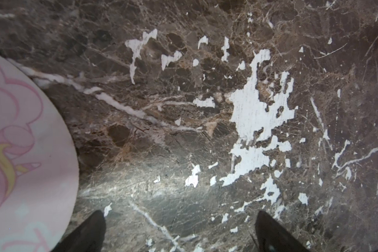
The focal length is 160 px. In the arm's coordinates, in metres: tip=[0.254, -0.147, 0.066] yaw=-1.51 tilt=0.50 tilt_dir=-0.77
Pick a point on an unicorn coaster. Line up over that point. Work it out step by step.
Unicorn coaster: pixel (1, 145)
Going straight down, the gripper lands at: (156, 177)
Error right in the picture ≈ -0.101 m
Error up in the picture ≈ 0.038 m
Picture right, in the arm's axes = (cos(yaw), sin(yaw)) = (cos(-1.51), sin(-1.51)) = (0.061, -0.998)
Picture up, in the arm's axes = (-sin(yaw), cos(yaw)) = (0.998, 0.061)
Move = error right × picture right + error up × picture up = -0.101 × (0.061, -0.998) + 0.038 × (0.998, 0.061) = (0.032, 0.103) m
New position = tip + move = (0.254, -0.147) + (0.032, 0.103) = (0.286, -0.044) m
Distance to move = √(0.032² + 0.103²) = 0.108 m
Lined up to begin with (within 0.02 m)? 0.108 ≥ 0.02, so no
